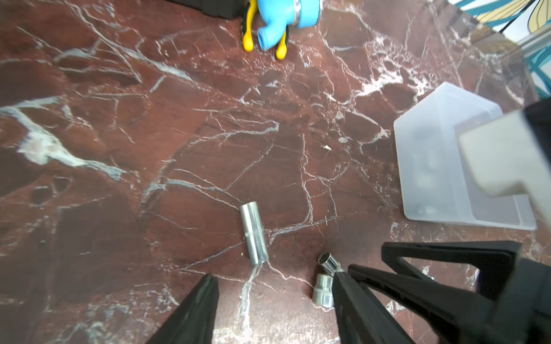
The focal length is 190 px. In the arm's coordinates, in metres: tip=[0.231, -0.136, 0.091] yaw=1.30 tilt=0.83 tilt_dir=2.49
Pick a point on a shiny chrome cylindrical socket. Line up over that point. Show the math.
Shiny chrome cylindrical socket: pixel (253, 228)
Going straight down, the gripper lands at: (240, 259)
Error right in the picture: about 0.007 m
Error up in the picture: about 0.024 m
Picture right, in the arm's axes = (cos(yaw), sin(yaw)) = (cos(1.30), sin(1.30)) = (0.267, 0.964)
Picture up, in the arm's axes = (-sin(yaw), cos(yaw)) = (-0.964, 0.267)
Move = error right * picture right + error up * picture up = 0.007 * (0.267, 0.964) + 0.024 * (-0.964, 0.267) = (-0.021, 0.013) m
Goal = tip + move = (0.231, -0.136) + (-0.021, 0.013) = (0.210, -0.123) m
Length of the move = sqrt((-0.021)^2 + 0.013^2) = 0.025 m
Already lined up (within 0.02 m)? 0.025 >= 0.02, so no
